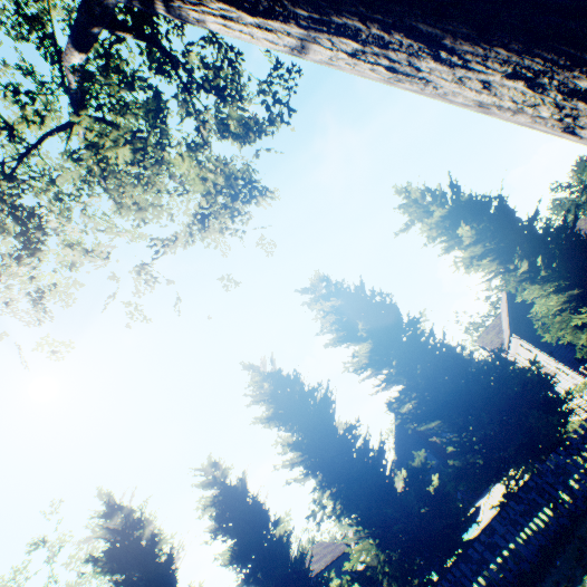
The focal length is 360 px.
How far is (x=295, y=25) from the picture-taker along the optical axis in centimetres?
248

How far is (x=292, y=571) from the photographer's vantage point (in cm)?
1273

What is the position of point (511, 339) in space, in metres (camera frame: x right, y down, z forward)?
(22.40, 4.94, 35.89)

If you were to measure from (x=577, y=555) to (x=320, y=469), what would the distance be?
28.5 feet

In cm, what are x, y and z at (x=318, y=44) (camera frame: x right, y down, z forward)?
(17, -160, 244)

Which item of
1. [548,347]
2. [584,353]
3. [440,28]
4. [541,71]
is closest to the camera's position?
[541,71]

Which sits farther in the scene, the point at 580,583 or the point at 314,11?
the point at 580,583

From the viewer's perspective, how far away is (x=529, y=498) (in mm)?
9184

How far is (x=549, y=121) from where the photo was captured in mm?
1704

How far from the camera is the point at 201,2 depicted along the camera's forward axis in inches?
121

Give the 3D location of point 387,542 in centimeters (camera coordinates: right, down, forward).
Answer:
(354, 939, 1265)

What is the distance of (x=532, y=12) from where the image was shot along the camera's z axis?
163cm

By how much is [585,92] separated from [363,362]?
12.7 meters

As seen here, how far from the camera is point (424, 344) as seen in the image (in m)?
13.2

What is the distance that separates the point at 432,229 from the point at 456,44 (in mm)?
15447

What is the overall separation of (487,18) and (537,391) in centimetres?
1190

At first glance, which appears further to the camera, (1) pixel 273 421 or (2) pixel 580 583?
(1) pixel 273 421

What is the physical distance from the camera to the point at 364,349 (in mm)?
14204

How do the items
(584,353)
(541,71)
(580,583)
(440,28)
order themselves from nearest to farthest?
(541,71) → (440,28) → (580,583) → (584,353)

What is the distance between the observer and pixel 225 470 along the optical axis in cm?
1653

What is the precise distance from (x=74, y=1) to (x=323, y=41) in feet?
34.7

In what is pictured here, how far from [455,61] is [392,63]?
399 millimetres
